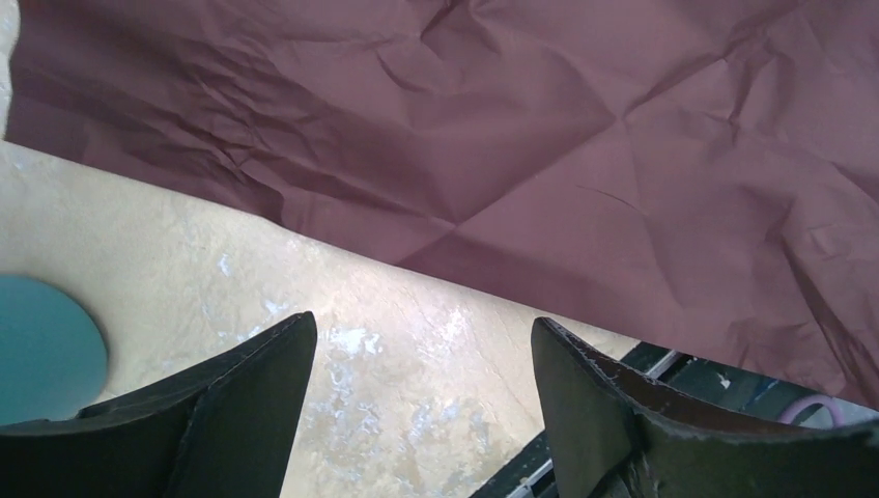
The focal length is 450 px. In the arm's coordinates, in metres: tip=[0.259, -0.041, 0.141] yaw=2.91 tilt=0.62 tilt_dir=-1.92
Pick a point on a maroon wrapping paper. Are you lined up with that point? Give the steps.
Maroon wrapping paper: at (596, 156)
Spot straight below the gripper: (415, 248)
Error right in the image ≈ 0.113 m
Error up in the image ≈ 0.054 m
Image right, in the arm's axes = (cos(yaw), sin(yaw)) = (cos(2.91), sin(2.91)) = (-0.973, 0.230)
Image up, in the arm's axes = (-sin(yaw), cos(yaw)) = (-0.230, -0.973)
Move = error right · image right + error up · image up = 0.113 · (-0.973, 0.230) + 0.054 · (-0.230, -0.973) = (-0.122, -0.027) m
New position = tip + move = (0.259, -0.041) + (-0.122, -0.027) = (0.137, -0.068) m
Length of the move = √((-0.122)² + (-0.027)²) = 0.125 m
Lined up (within 0.02 m)? 0.125 ≥ 0.02, so no
